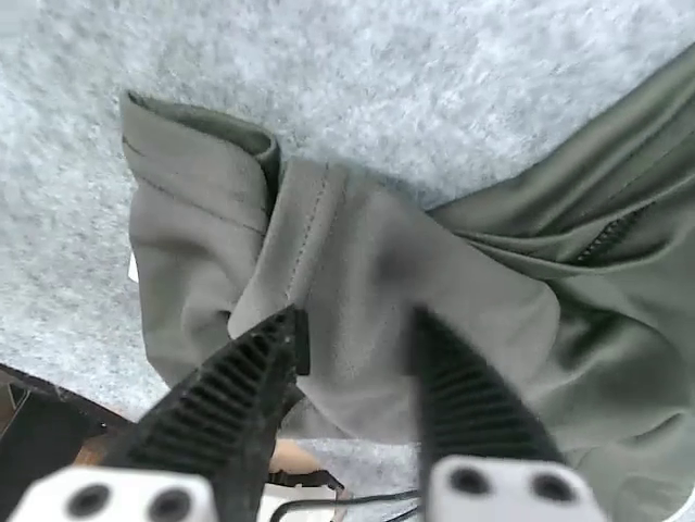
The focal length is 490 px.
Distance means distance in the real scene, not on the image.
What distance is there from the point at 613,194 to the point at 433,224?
52mm

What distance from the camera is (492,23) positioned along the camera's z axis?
0.119 m

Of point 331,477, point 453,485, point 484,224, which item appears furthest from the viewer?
point 331,477

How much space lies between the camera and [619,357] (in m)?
0.147

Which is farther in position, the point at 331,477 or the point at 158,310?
the point at 331,477

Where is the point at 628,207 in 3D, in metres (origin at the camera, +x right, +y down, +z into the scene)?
(0.079, -0.013, 0.136)

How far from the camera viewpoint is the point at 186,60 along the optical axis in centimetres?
12.9

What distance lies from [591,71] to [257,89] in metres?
0.086

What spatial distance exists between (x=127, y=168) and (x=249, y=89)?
0.048 metres

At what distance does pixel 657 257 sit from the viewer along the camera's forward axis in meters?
0.137

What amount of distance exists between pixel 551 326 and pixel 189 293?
11.2 cm

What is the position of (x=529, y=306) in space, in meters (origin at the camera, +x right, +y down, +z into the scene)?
(0.053, 0.015, 0.139)

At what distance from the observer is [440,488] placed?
7.3cm

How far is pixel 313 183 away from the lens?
0.134 m

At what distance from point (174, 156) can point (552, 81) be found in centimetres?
10.2

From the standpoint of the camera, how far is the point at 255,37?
0.124 meters

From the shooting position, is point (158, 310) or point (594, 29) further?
point (158, 310)

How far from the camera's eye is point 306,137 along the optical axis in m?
0.141

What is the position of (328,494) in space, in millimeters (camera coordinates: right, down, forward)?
(-7, 134, 276)

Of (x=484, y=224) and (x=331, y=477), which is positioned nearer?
(x=484, y=224)

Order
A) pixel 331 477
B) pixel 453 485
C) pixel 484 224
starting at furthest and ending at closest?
pixel 331 477, pixel 484 224, pixel 453 485

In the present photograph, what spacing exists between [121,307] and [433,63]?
5.69 inches

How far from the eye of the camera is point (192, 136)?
136mm
